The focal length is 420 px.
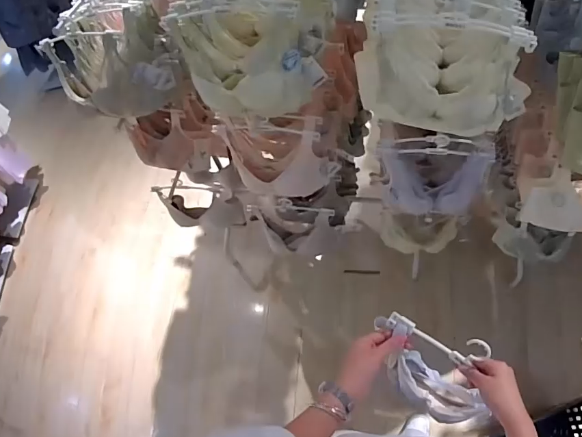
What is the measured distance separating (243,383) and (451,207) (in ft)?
3.62

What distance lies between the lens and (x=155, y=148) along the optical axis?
1147mm

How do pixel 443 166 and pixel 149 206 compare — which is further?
pixel 149 206

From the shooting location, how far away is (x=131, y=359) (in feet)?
5.36

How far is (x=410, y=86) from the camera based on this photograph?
676mm

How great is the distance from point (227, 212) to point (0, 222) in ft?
5.13

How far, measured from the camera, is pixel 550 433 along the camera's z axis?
110.4 centimetres

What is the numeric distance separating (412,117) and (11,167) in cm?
204.6

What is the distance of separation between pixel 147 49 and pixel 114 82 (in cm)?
10.6

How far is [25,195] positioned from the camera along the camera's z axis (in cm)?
206.3

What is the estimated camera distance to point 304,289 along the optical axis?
168.0 cm

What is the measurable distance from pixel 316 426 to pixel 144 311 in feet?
4.58

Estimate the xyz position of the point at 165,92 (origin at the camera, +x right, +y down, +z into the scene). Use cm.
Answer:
(-29.5, -27.6, 90.3)

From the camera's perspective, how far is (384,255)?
161.5 cm

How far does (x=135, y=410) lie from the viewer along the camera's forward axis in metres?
1.54

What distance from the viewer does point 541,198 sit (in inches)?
34.28

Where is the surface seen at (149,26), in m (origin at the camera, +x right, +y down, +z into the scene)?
(-0.349, -0.427, 0.867)

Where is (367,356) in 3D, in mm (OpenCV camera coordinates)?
(108, 208, 602)

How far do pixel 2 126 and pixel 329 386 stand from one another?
1.96m
